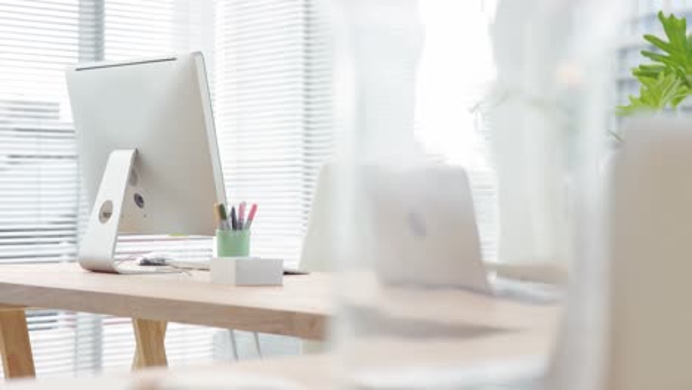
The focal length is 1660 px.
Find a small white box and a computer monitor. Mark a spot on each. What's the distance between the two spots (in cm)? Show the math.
Small white box: pixel (247, 271), depth ≈ 362.0 cm
Computer monitor: pixel (144, 151), depth ≈ 395.7 cm
Offset in the image plane ≈ 38.1 cm
Depth offset = 395.7 - 362.0 = 33.7 cm
Total distance = sqrt(offset in the image plane^2 + depth offset^2) = sqrt(38.1^2 + 33.7^2) = 50.9 cm
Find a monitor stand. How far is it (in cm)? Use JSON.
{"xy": [107, 214], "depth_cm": 402.5}
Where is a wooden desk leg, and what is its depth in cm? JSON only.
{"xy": [150, 343], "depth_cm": 417.0}
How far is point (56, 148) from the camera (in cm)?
559.0
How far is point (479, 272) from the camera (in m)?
1.989
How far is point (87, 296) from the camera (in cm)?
344.7
